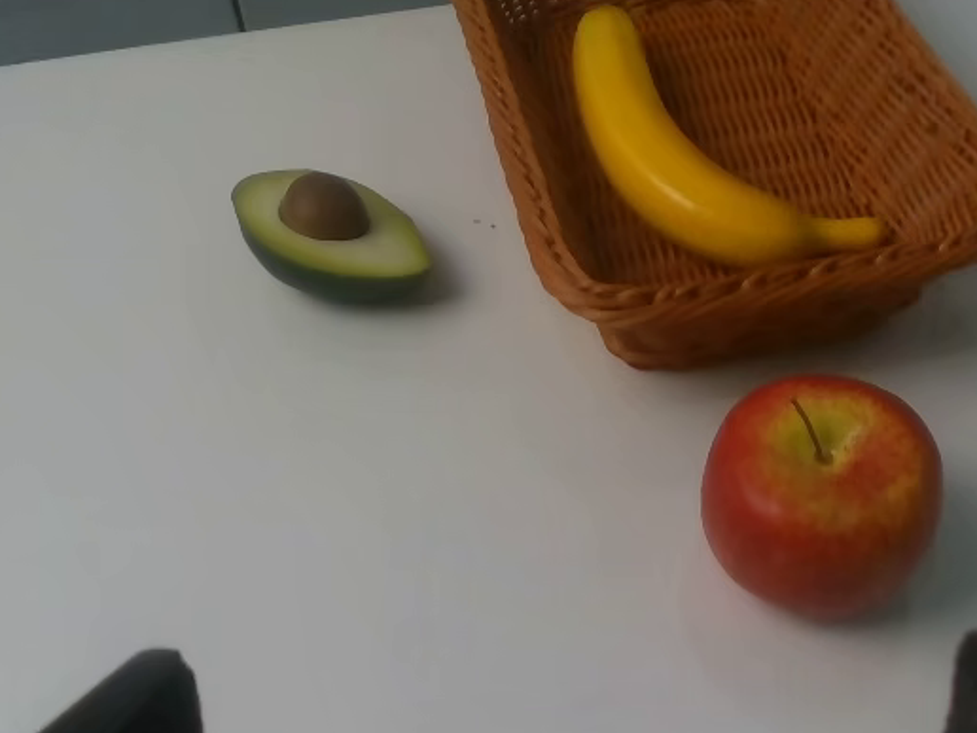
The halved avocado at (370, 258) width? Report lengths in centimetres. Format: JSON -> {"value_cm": 5}
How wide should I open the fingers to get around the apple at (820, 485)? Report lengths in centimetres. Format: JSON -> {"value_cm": 8}
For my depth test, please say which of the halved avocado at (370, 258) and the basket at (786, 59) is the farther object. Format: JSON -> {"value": "basket"}
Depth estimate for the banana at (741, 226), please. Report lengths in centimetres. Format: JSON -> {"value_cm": 48}
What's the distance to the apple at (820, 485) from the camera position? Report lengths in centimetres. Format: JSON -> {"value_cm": 37}
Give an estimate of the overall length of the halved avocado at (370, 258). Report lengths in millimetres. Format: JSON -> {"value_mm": 89}
